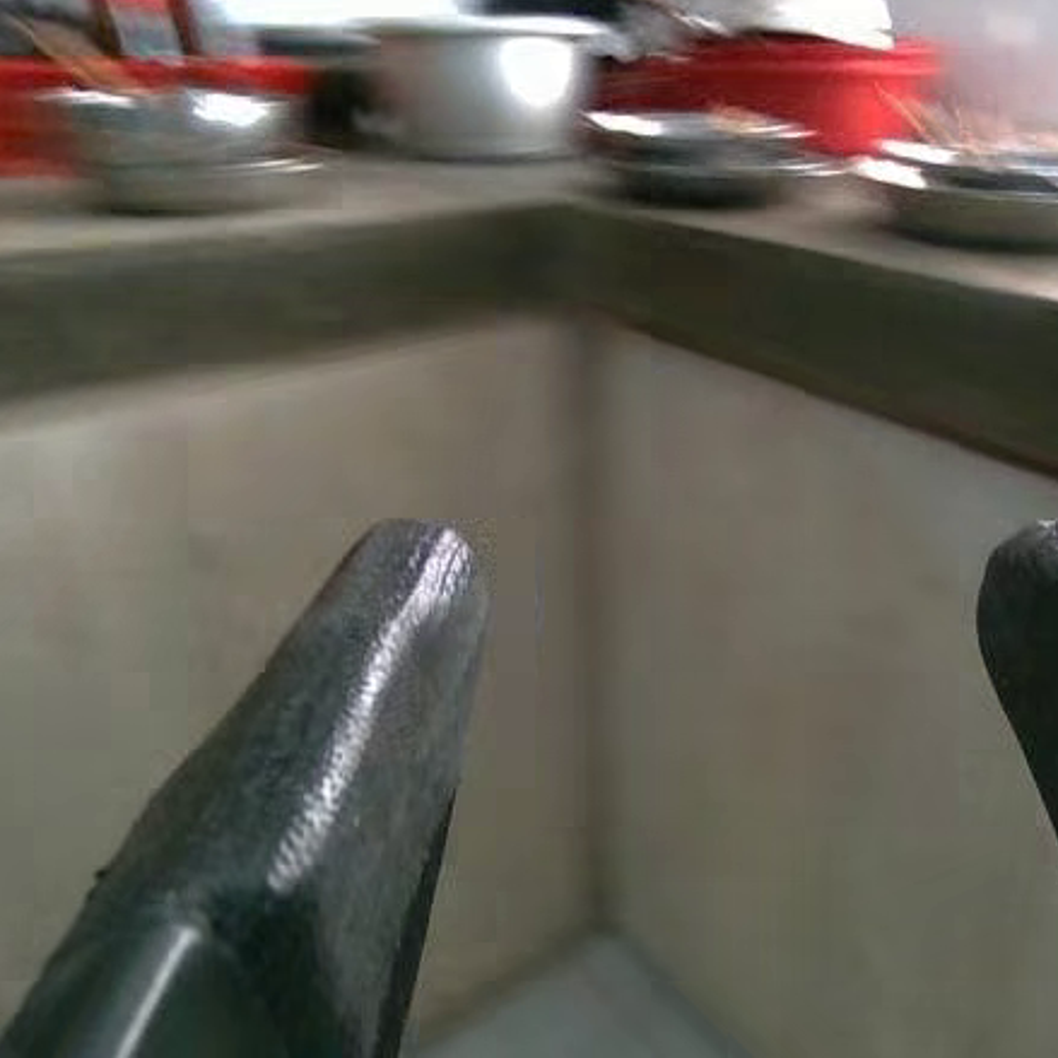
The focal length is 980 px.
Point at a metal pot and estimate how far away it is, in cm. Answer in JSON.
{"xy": [475, 87], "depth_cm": 87.2}
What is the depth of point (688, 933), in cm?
89.1
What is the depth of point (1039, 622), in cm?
9.1
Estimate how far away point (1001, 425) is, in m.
0.487
